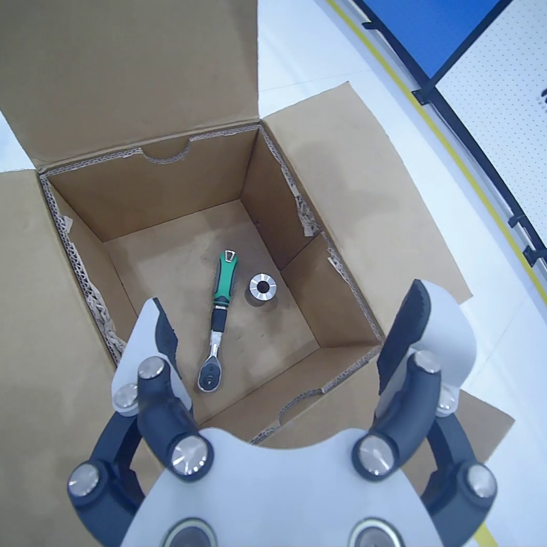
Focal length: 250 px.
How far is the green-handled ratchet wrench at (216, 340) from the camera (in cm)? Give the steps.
Real span ≈ 19.4 cm
Endpoints: (207, 392), (232, 250)
Span in the image = √((232 - 207)² + (392 - 250)²) = 144 px
Depth = focal length · real span / span in the image = 250 · 19.4 / 144 = 33.7 cm
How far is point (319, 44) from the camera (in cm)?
172.2
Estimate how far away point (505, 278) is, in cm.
165.5
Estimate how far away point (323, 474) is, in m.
0.05
